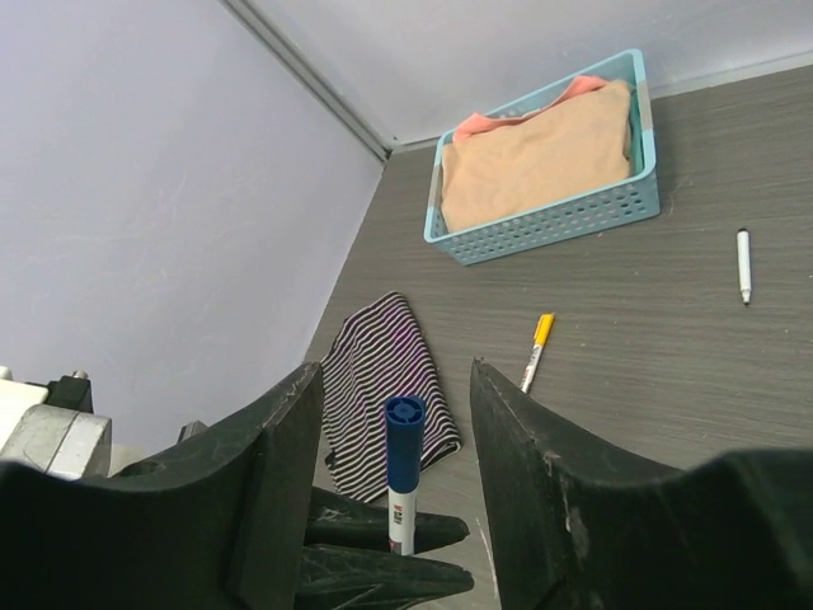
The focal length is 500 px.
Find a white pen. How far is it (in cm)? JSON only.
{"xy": [743, 242], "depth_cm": 49.7}
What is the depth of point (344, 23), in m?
0.774
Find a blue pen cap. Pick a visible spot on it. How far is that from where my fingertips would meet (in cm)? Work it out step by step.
Where the fingertips would meet: pixel (392, 370), depth: about 14.9 cm
Blue pen cap: pixel (404, 412), depth: about 14.0 cm
Forward = object depth - fingertip depth = 14.0 - 14.9 = -0.9 cm
Right of the fingertips: about 0.4 cm
Down from the fingertips: about 1.1 cm
Distance = sqrt(forward^2 + right^2 + down^2) = sqrt((-0.9)^2 + 0.4^2 + 1.1^2) = 1.5 cm
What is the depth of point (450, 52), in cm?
75.3
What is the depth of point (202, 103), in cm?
77.2
